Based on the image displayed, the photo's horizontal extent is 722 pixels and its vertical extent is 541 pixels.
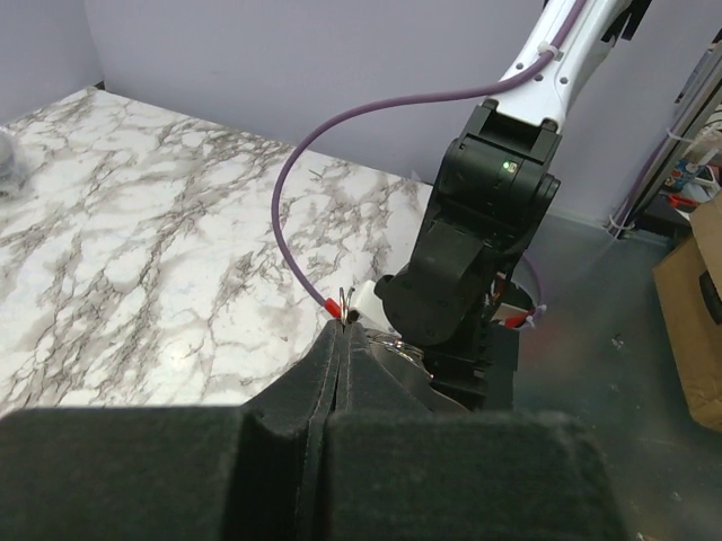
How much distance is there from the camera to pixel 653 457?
1.553 ft

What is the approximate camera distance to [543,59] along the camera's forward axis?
32.3cm

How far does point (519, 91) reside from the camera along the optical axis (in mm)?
327

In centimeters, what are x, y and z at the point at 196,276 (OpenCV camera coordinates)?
(-21.1, 0.1, 55.6)

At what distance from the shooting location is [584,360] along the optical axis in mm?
556

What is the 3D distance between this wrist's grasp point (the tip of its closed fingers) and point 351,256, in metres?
0.48

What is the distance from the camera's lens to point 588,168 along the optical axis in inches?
28.99

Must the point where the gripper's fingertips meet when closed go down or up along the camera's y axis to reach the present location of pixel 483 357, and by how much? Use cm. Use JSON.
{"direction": "down", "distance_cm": 5.5}

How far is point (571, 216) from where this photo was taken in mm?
784

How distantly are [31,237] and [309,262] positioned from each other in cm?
35.6

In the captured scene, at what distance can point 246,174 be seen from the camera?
732 mm

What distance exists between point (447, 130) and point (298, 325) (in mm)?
458

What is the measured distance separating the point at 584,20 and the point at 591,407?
1.310 ft

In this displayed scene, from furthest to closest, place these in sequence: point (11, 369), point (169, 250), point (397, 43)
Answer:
point (397, 43), point (169, 250), point (11, 369)

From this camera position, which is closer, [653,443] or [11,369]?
[11,369]

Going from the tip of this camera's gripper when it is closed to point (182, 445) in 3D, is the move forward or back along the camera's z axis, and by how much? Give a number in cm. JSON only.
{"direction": "back", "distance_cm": 11.7}

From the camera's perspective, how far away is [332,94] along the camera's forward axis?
784mm

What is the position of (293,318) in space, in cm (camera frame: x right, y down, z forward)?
(-8.5, 5.1, 53.3)

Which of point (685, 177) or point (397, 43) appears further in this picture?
point (685, 177)

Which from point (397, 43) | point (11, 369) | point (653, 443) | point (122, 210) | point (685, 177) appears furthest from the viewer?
point (685, 177)

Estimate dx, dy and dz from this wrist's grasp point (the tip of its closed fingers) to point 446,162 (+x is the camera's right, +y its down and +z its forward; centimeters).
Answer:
(6.7, -10.2, 17.6)

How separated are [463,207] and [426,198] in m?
0.44

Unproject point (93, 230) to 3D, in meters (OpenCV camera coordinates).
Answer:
(-0.361, -0.061, 0.583)

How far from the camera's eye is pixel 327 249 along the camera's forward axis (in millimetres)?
630

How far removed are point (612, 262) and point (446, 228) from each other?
52.1 centimetres

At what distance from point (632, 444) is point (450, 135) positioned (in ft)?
1.79

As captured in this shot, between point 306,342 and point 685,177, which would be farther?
point 685,177
